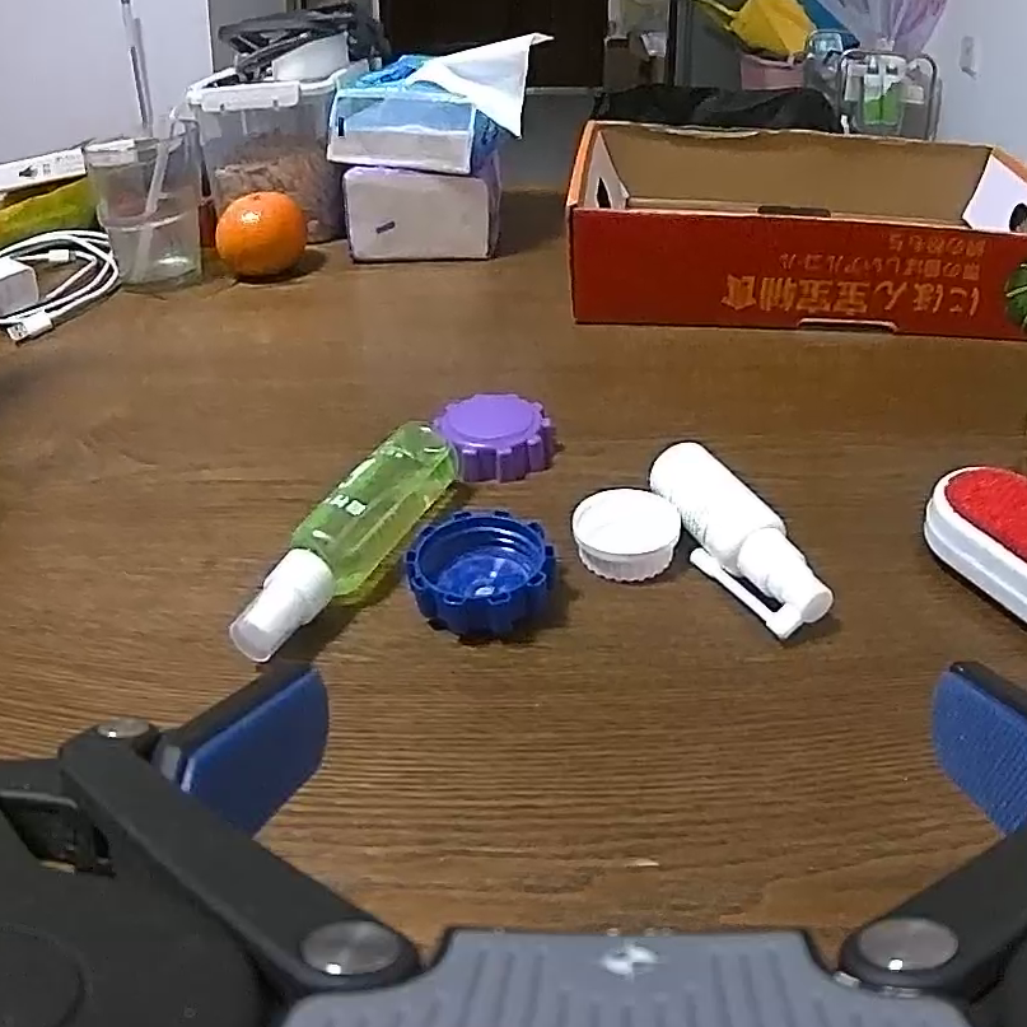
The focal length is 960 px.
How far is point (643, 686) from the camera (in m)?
0.318
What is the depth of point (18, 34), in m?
2.360
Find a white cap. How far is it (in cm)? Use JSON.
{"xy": [294, 596], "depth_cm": 31.6}
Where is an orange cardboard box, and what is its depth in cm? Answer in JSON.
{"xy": [684, 228], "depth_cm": 52.2}
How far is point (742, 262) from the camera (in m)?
0.534
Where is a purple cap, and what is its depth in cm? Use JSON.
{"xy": [499, 434], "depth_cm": 41.8}
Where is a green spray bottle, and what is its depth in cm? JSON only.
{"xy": [344, 544], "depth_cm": 33.9}
